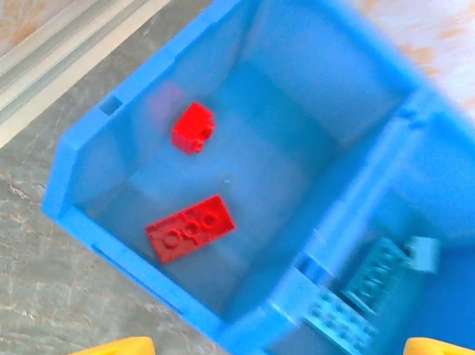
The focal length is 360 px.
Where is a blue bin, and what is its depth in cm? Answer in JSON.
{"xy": [379, 183], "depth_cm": 23.9}
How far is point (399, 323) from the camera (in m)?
0.347
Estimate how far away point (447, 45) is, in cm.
33.1
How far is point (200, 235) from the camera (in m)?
0.288
